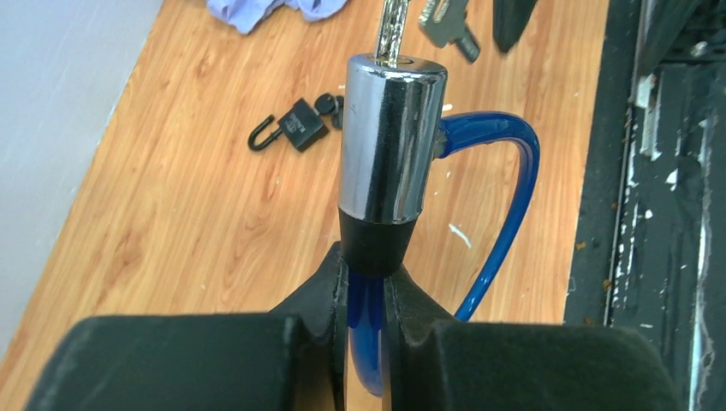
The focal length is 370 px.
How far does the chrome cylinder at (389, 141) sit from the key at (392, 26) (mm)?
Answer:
27 millimeters
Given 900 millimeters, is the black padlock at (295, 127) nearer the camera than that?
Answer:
Yes
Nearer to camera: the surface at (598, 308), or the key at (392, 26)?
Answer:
The key at (392, 26)
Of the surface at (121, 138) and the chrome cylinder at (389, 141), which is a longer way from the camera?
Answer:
The surface at (121, 138)
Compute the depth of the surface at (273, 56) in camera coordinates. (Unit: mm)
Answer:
547 millimeters
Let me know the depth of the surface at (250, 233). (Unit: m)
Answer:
0.473 meters
